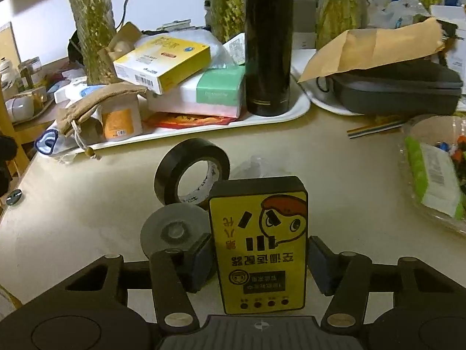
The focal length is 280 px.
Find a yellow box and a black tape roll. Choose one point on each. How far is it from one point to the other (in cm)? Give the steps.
Yellow box: at (163, 61), depth ≈ 32.9 cm
Black tape roll: at (194, 150), depth ≈ 22.6 cm
Offset across the image ≈ 14.8 cm
Depth offset = 32.9 - 22.6 = 10.3 cm
Total distance = √(offset across the image² + depth offset²) = √(14.8² + 10.3²) = 18.0 cm
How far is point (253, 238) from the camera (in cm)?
12.5
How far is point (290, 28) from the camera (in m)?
0.32
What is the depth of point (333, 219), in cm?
25.6
